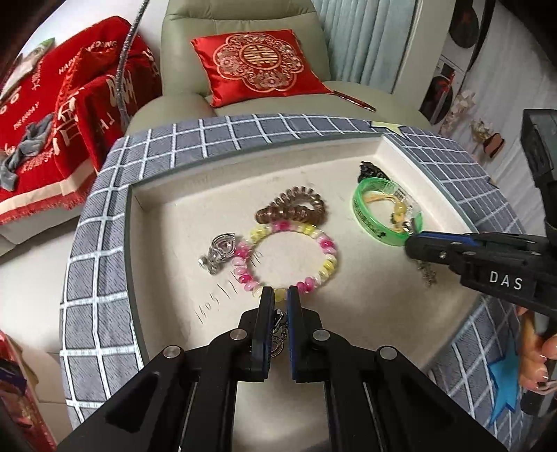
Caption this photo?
Black gripper tools reach into a cream tray of bracelets and small trinkets.

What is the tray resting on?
A grey plaid cloth

how far past the small silver jewel seen at <278, 334> is the cream tray seen at <163, 216>, depth-wise
Use centimetres. Digits only.
4.7

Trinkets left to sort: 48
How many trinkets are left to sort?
48 trinkets

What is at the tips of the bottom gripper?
A small silver metal piece

